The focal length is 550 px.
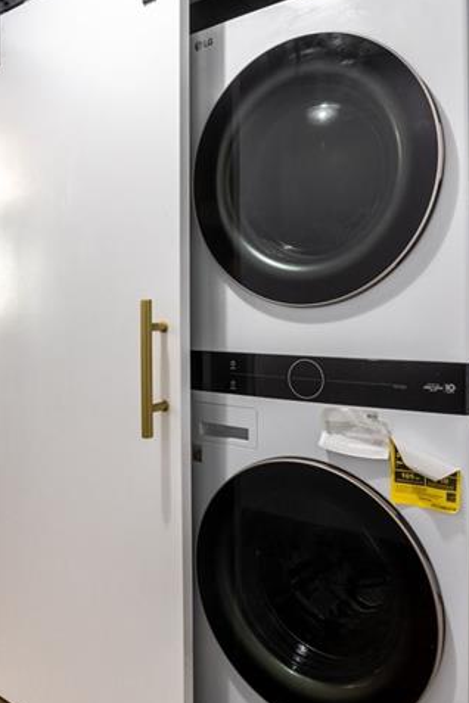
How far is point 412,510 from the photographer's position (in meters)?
1.09

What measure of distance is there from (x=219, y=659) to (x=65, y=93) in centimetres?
149

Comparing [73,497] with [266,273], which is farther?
[73,497]

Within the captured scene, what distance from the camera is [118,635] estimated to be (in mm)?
1462

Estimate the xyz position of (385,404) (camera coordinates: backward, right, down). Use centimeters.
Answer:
(-110, 30, 10)

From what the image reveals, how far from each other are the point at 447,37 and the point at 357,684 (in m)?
1.29

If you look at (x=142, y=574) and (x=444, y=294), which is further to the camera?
(x=142, y=574)

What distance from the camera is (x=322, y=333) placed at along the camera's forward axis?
3.86ft

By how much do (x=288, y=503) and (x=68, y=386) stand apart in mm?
665

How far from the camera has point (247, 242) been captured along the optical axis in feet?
4.14

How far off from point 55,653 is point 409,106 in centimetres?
166

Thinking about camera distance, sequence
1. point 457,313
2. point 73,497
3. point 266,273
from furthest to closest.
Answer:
point 73,497 → point 266,273 → point 457,313

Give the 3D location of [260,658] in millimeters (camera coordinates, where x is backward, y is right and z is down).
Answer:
(-1317, 61, 693)

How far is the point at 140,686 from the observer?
4.66 feet

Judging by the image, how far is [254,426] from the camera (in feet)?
4.23

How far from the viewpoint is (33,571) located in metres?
1.67

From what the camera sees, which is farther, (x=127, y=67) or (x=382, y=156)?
(x=127, y=67)

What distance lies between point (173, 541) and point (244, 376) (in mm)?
417

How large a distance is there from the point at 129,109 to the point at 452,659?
1356mm

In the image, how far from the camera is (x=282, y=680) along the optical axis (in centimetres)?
129

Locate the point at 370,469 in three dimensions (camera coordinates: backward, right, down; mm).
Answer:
(-1135, 277, 236)

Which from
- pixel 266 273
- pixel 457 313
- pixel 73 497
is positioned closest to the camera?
pixel 457 313

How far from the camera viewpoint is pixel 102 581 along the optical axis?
1.49 meters
